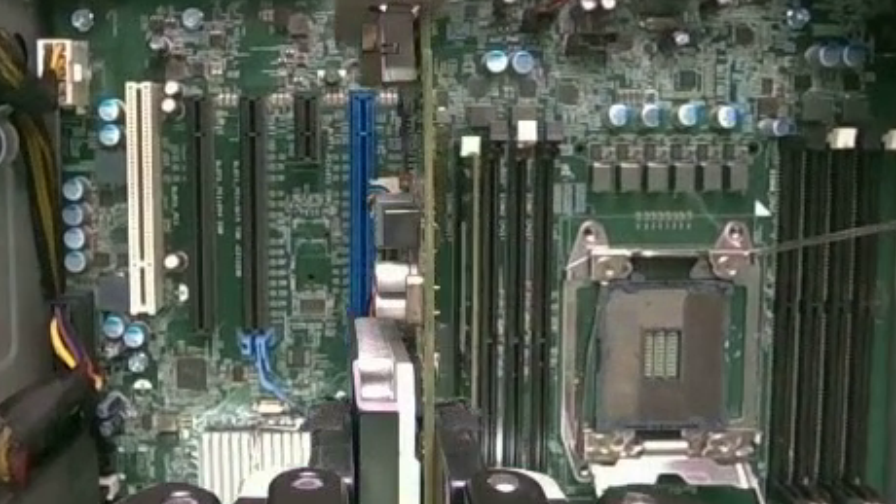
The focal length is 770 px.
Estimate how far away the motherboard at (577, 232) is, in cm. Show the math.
True size ~ 30.9 cm
Endpoints: (65, 238), (871, 229)
Apparent size = sqrt((871 - 65)**2 + (238 - 229)**2) = 806 px
Depth = focal length * true size / apparent size = 770 * 30.9 / 806 = 29.5 cm
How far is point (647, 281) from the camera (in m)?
0.296
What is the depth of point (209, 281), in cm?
29.7
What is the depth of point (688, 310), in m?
0.298
